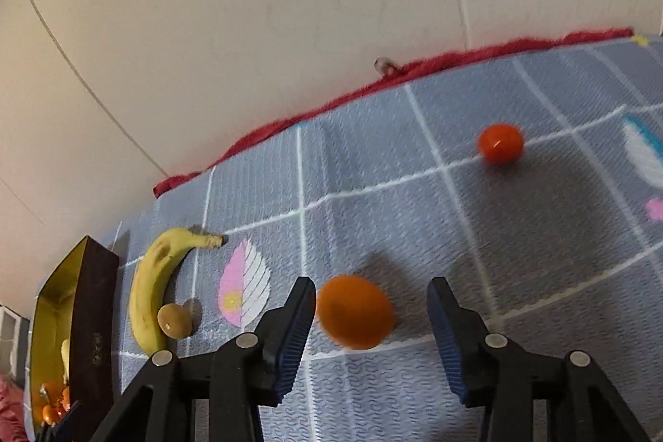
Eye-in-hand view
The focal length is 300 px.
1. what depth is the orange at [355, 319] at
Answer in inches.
~4.9 in.
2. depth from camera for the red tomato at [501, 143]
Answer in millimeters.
~166 mm.
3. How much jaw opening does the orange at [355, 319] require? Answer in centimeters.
~3.9 cm.
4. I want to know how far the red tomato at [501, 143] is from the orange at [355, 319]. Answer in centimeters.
~13.0 cm.
